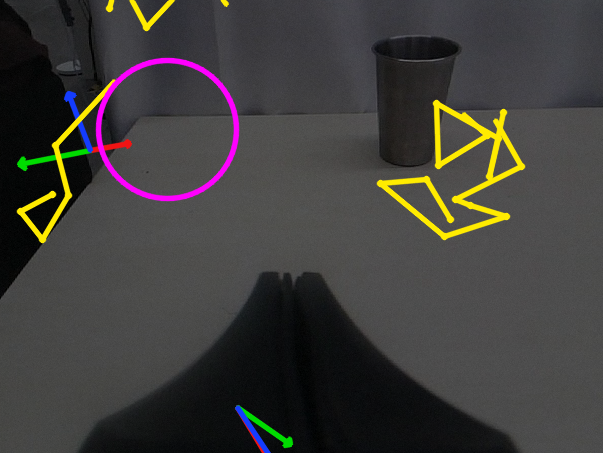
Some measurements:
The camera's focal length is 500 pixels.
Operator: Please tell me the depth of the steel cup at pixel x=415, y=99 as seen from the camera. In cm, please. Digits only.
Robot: 49.5
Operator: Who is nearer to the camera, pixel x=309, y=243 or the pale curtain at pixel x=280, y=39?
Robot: pixel x=309, y=243
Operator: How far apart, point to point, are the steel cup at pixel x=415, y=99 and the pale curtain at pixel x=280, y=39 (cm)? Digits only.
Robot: 21.8
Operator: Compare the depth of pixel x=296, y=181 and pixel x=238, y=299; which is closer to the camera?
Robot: pixel x=238, y=299
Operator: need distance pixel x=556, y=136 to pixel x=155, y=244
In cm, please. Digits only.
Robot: 48.0
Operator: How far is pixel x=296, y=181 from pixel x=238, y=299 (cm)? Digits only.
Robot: 18.2
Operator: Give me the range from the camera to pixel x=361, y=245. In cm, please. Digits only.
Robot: 43.9
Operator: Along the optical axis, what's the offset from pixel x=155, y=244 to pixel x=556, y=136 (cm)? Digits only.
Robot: 14.8
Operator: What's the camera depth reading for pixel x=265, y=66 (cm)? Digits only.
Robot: 64.1
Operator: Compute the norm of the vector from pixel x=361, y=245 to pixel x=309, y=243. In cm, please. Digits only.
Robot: 4.6
